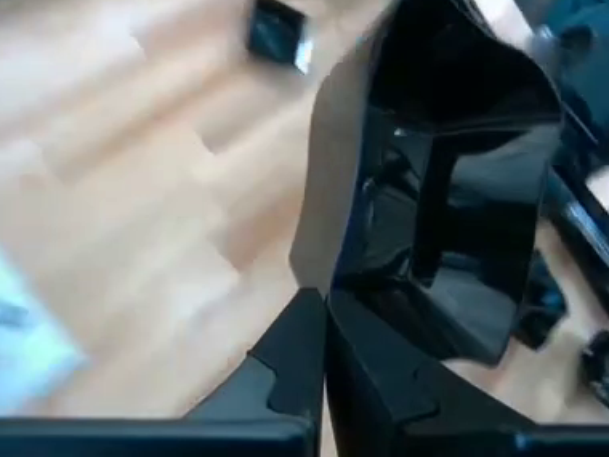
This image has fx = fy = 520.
**Question:** What distance is the point at column 298, row 87 from the camera at? [cm] Leave out the unit.
**Answer:** 48.7

**Question:** In the actual world, the point at column 298, row 87 is how far from the point at column 120, row 260? [cm] Leave out the unit.
**Answer:** 23.2

**Question:** From where the camera sits, does the point at column 120, row 260 lie nearer than the point at column 479, row 398? Answer yes or no.
**Answer:** no

**Question:** Along the camera's depth axis, how much farther is the point at column 596, row 347 than the point at column 12, row 137? [cm] Leave out the unit.
**Answer:** 28.1

**Question:** If you stretched a string from the point at column 479, row 398 straight to the point at column 193, row 353, how long would it be? [cm] Leave out the unit.
**Answer:** 34.5

